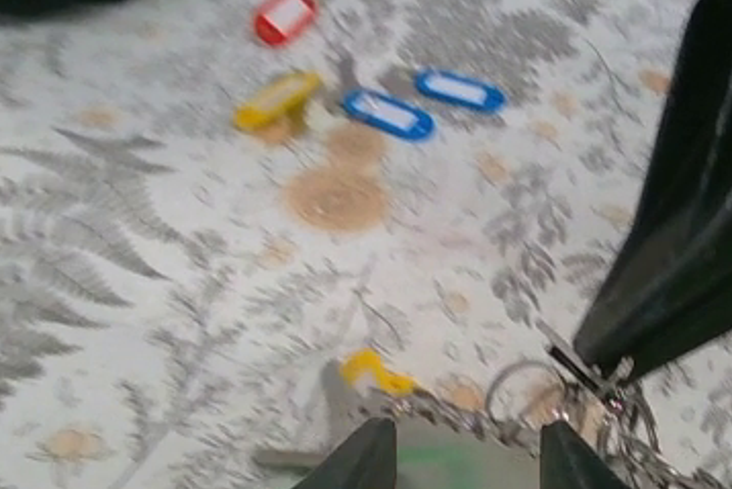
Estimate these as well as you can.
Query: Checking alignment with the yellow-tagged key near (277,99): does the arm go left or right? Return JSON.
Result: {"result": "left"}
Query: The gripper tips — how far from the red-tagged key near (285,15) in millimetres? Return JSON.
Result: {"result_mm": 351}
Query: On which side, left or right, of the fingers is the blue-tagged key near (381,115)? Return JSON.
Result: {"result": "left"}
